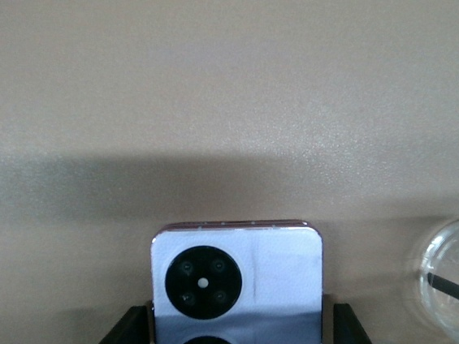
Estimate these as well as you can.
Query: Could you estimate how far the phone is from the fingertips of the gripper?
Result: 3.6 centimetres
